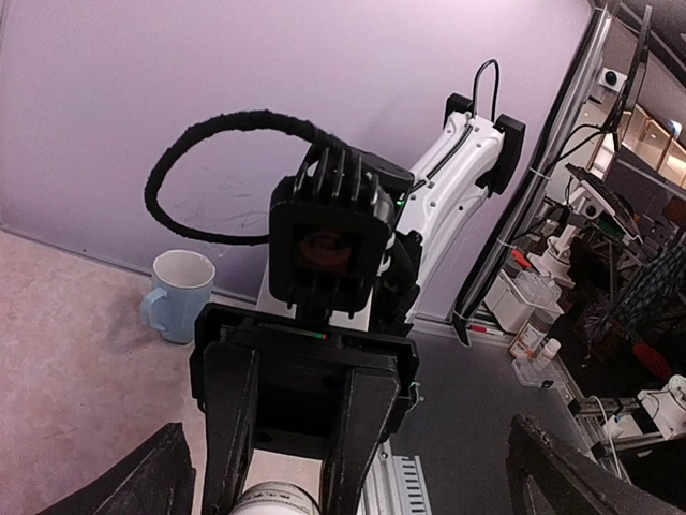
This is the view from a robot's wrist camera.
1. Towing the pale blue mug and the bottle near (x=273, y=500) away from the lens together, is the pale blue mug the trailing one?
no
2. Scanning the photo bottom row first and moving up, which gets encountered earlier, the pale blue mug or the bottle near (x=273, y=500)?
the bottle
